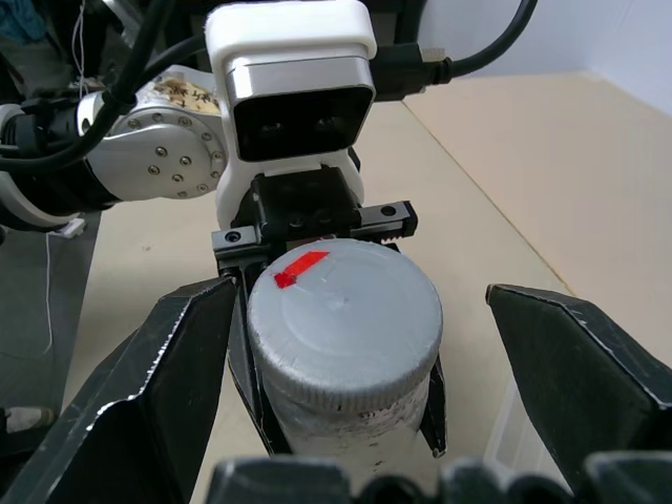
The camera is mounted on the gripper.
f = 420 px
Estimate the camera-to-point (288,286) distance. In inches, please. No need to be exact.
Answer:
Approx. 4 inches.
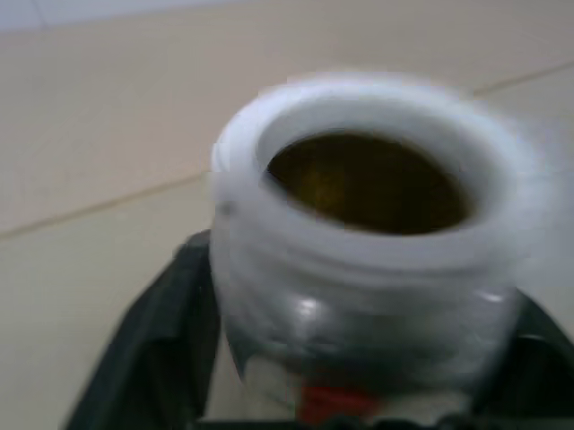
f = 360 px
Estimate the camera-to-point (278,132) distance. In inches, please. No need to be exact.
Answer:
Approx. 3 inches.
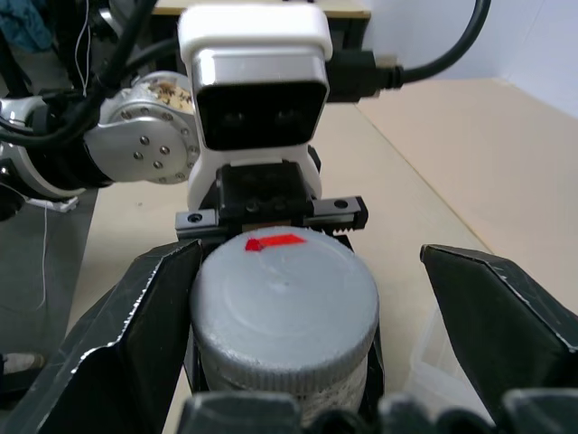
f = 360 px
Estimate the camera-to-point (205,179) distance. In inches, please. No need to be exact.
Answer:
Approx. 6 inches.
